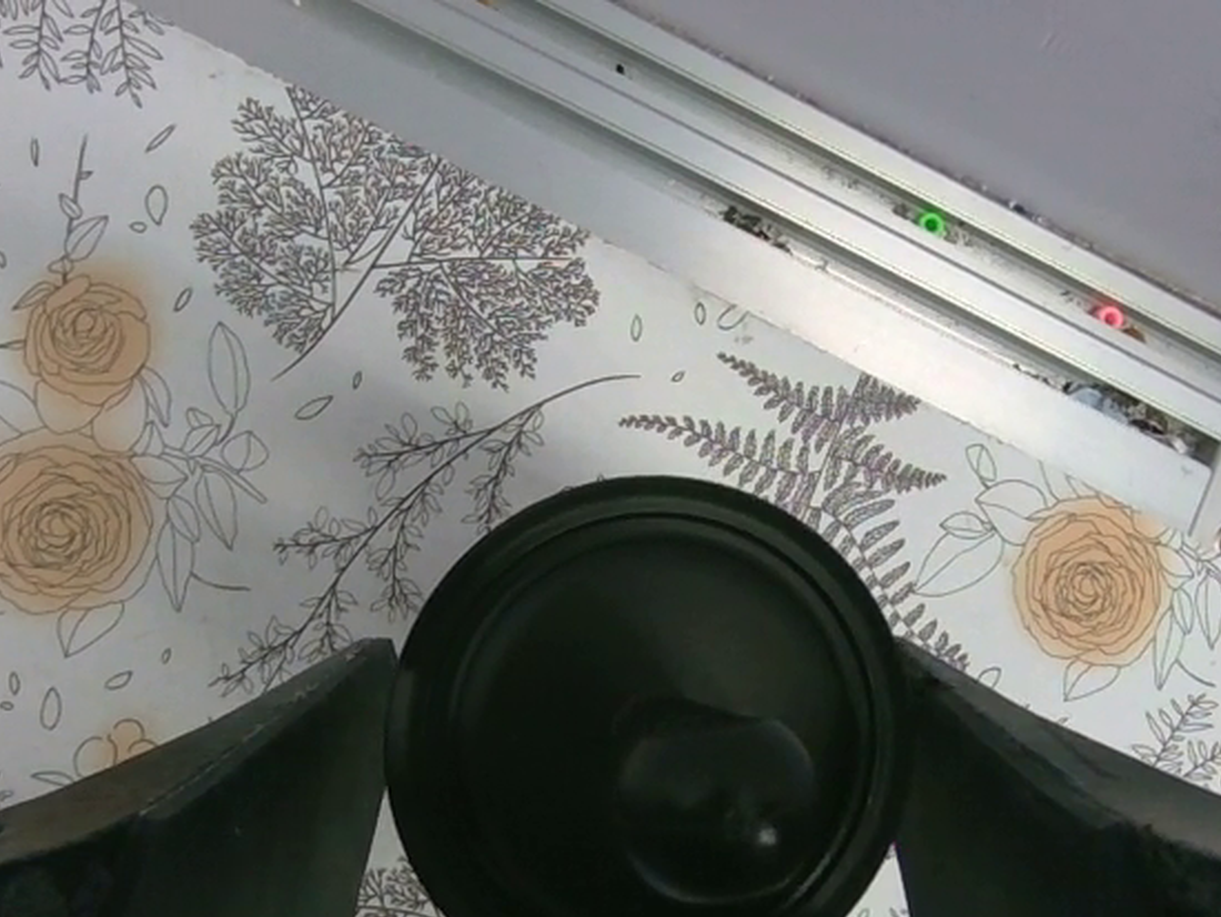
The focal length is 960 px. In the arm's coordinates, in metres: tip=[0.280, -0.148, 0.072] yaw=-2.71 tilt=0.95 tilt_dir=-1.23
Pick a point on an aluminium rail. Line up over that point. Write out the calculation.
Aluminium rail: pixel (842, 212)
Where the gripper would land: (630, 661)
Error right in the image ~ 0.068 m
Error up in the image ~ 0.114 m
Image right, in the arm's axes = (cos(yaw), sin(yaw)) = (cos(-2.71), sin(-2.71)) = (-0.908, -0.418)
Image up, in the arm's axes = (-sin(yaw), cos(yaw)) = (0.418, -0.908)
Move = error right * image right + error up * image up = 0.068 * (-0.908, -0.418) + 0.114 * (0.418, -0.908) = (-0.014, -0.132) m
Target = tip + move = (0.280, -0.148) + (-0.014, -0.132) = (0.266, -0.280) m
Length of the move = sqrt((-0.014)**2 + (-0.132)**2) = 0.133 m
Lined up already (within 0.02 m)? 0.133 >= 0.02, so no
